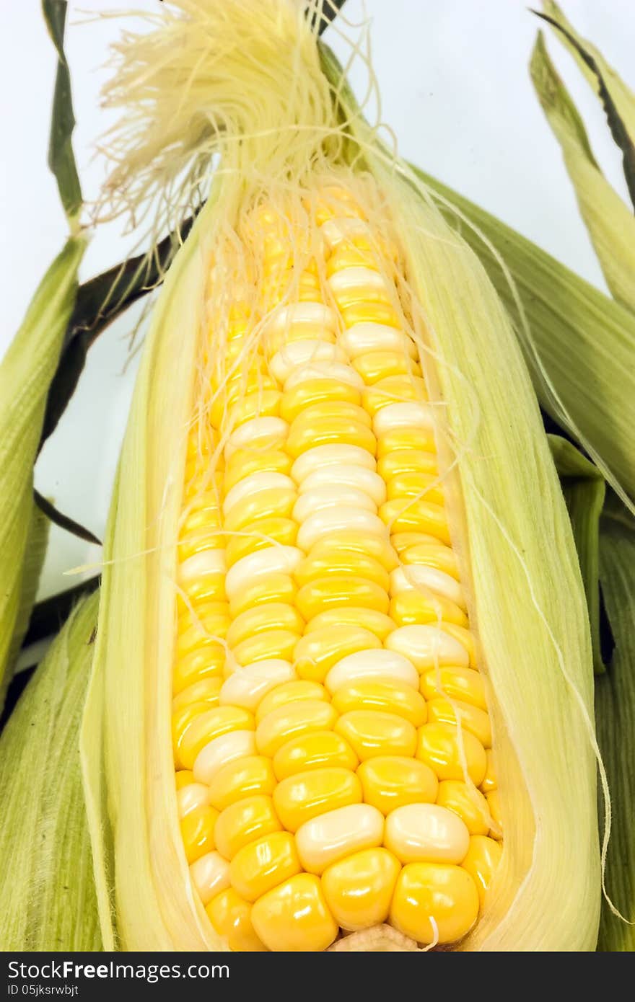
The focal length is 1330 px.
The green husk leaf at (584, 523) vs the white kernel at (372, 670), which is nearer the lens? white kernel
What's the straight distance from the glossy kernel at (295, 916) over to the green husk leaf at (584, 523), in centimeters? No need to be exact. Leave out the unit. 7
Estimate the camera's range to the yellow kernel at (382, 699). Report lengths in centimeters. No need to be exact. Leave out the unit. 13
